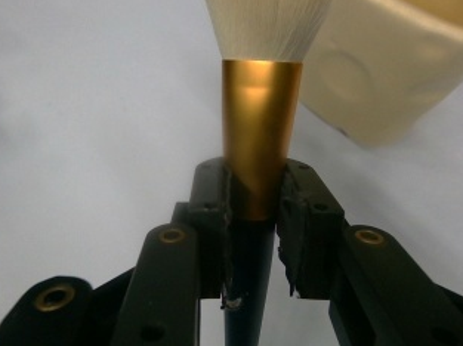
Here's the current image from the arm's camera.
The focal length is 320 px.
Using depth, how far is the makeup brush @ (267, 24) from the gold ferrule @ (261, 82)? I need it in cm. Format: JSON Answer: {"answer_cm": 1.2}
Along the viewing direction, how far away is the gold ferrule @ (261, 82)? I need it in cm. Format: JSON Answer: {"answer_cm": 7.2}
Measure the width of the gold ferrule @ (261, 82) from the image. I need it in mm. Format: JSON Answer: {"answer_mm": 16}
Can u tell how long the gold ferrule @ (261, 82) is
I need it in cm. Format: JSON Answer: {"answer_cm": 3.9}
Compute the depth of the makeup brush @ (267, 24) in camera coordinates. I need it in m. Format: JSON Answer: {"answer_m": 0.066}
